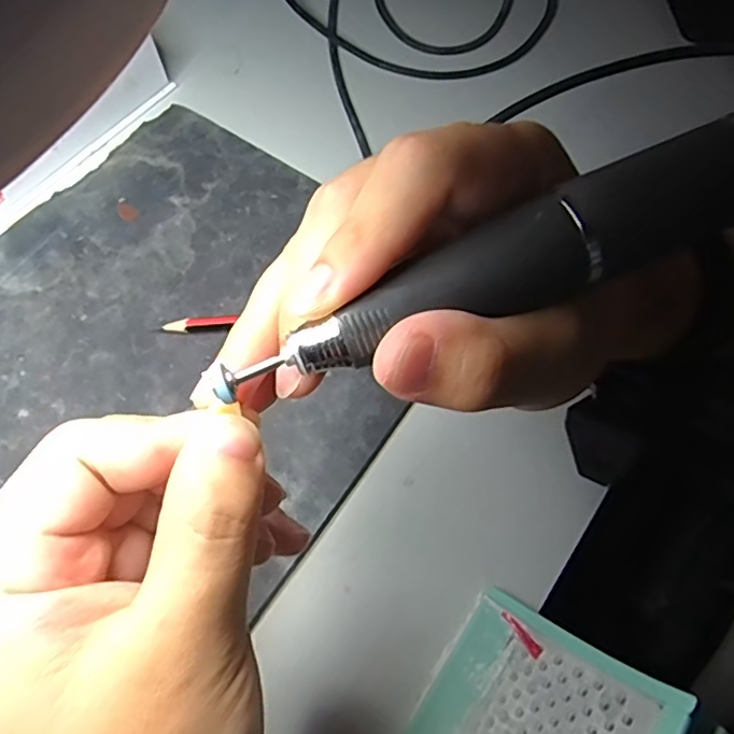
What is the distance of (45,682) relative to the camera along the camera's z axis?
13.0 cm

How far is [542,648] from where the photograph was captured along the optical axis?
0.25 m

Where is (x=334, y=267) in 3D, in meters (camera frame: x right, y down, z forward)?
(-0.008, -0.023, 0.138)

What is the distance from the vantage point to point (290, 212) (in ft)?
1.13

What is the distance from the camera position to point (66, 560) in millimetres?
143

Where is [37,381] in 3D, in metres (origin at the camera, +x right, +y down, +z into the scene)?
(-0.165, 0.006, 0.306)

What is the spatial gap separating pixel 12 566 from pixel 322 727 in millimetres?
162

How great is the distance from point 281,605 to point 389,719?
0.196ft

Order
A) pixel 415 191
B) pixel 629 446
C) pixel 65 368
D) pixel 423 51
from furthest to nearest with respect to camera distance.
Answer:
1. pixel 423 51
2. pixel 65 368
3. pixel 629 446
4. pixel 415 191

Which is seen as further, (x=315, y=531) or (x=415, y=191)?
(x=315, y=531)

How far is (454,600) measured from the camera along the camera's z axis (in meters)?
0.27

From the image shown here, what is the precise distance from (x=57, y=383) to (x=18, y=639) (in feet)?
0.65

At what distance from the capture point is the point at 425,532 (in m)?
0.28

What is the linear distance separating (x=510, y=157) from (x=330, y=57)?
29.9 cm

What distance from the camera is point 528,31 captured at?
15.76 inches

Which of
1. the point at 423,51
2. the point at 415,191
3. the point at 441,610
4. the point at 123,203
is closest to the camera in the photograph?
the point at 415,191

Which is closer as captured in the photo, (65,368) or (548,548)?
(548,548)

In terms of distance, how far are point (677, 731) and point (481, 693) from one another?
0.244ft

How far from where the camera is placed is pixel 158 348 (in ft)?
1.02

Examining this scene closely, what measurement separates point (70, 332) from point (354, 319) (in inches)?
9.12

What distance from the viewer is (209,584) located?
0.451 ft

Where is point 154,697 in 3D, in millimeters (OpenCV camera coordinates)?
(-43, 66, 132)

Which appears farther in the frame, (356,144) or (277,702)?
(356,144)
